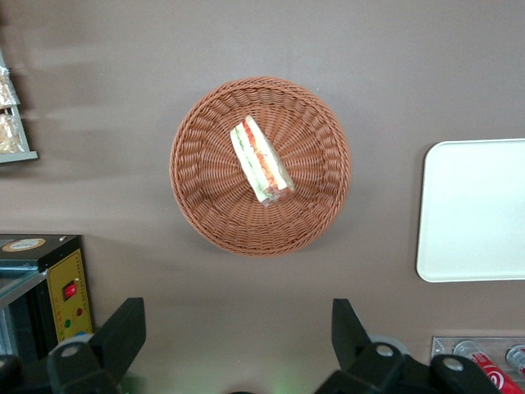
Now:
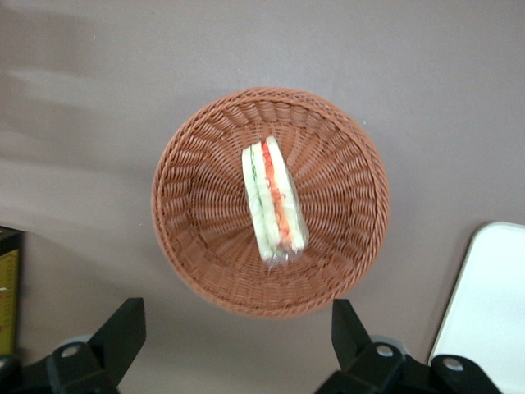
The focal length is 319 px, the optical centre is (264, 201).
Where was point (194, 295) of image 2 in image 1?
[220, 254]
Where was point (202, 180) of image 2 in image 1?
[205, 162]
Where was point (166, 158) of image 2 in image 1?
[175, 149]
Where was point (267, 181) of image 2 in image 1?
[252, 148]
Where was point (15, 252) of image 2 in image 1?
[79, 250]
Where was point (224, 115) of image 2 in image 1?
[210, 108]
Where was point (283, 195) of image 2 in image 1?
[265, 155]
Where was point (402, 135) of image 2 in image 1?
[349, 91]
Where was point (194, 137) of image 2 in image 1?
[192, 130]
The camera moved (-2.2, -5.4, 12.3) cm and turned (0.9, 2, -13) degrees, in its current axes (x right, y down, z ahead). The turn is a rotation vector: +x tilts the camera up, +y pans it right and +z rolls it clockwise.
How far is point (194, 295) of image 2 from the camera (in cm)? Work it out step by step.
In image 1: (220, 254)
Lens distortion: small
With the camera's turn undone = (220, 254) rotated by (-0.9, -2, 13) degrees = (197, 247)
Parallax in y = 247 - 295 = -48 px
Pixels from centre = 247 - 201 = 46 px
Depth = (focal length * move down - pixels from centre * move ahead) / parallax = (319 * (-5.4) - 46 * 12.3) / (-48) = (-1722.6 - 565.8) / (-48) = -2288.4 / (-48) = 47.7 cm
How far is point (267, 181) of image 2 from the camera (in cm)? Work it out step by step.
In image 1: (252, 148)
Lens distortion: small
With the camera's turn undone = (252, 148) rotated by (-0.9, -2, 13) degrees = (253, 150)
Parallax in y = 150 - 181 = -31 px
Pixels from centre = 150 - 201 = -51 px
Depth = (focal length * move down - pixels from centre * move ahead) / parallax = (319 * (-5.4) - (-51) * 12.3) / (-31) = (-1722.6 - (-627.3)) / (-31) = -1095.3 / (-31) = 35.3 cm
